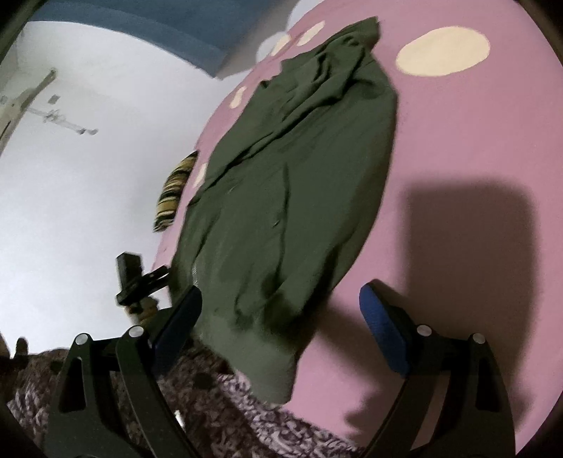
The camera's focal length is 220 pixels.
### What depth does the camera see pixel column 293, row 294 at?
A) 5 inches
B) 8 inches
A)

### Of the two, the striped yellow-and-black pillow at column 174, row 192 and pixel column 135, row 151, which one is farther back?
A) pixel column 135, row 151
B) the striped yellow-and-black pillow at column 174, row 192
A)

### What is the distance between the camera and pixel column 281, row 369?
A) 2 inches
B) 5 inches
B)

